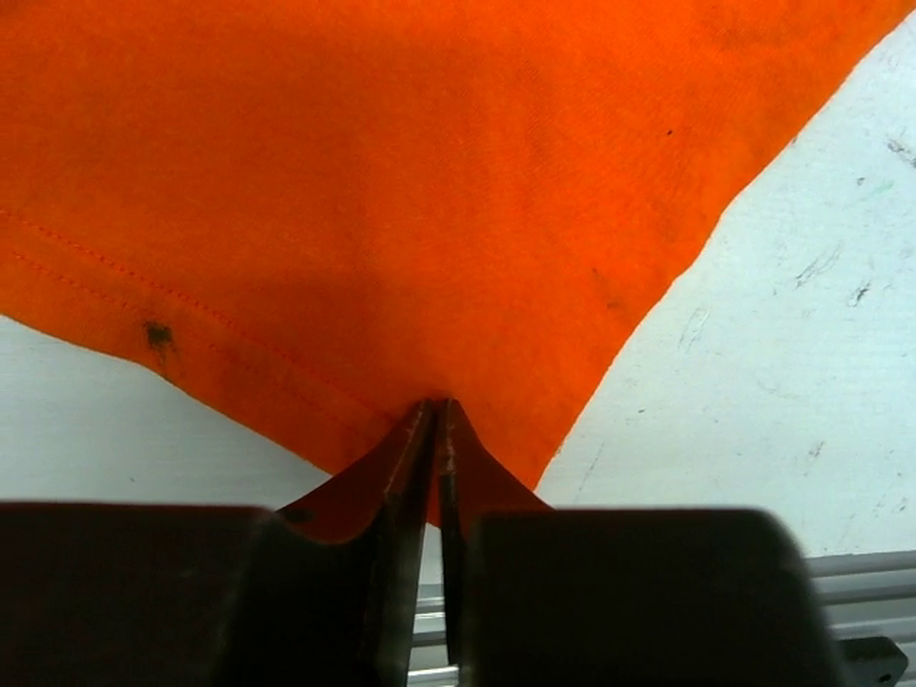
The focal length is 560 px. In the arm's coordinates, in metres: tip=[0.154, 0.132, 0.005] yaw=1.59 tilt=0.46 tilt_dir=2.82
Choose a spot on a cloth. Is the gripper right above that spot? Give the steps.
Cloth: at (335, 213)
Going straight down, the gripper lands at: (434, 414)
Gap right in the picture ≈ -0.021 m
Gap up in the picture ≈ 0.054 m
Picture right, in the arm's axes = (cos(yaw), sin(yaw)) = (cos(1.59), sin(1.59)) = (-0.019, 1.000)
Picture up, in the arm's axes = (-sin(yaw), cos(yaw)) = (-1.000, -0.019)
Move = gap right × picture right + gap up × picture up = -0.021 × (-0.019, 1.000) + 0.054 × (-1.000, -0.019) = (-0.054, -0.022) m
Goal = tip + move = (0.154, 0.132) + (-0.054, -0.022) = (0.100, 0.110) m
Distance to move = √((-0.054)² + (-0.022)²) = 0.058 m
Lined up (within 0.02 m)? 0.058 ≥ 0.02, so no
